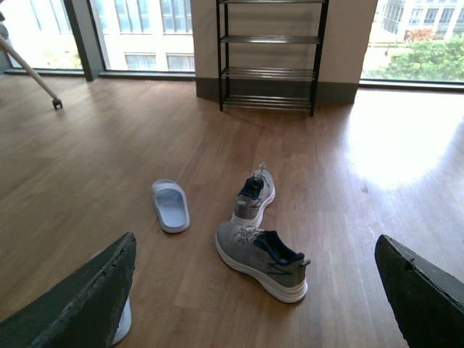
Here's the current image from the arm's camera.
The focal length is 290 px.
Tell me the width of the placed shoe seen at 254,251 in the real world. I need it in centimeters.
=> 10.8 centimeters
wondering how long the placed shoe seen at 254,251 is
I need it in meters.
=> 0.248 meters
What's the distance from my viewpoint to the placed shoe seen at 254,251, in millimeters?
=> 644 millimeters
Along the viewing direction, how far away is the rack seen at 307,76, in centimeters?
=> 155.4 centimeters
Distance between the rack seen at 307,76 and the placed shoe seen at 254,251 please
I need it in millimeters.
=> 1209 millimeters
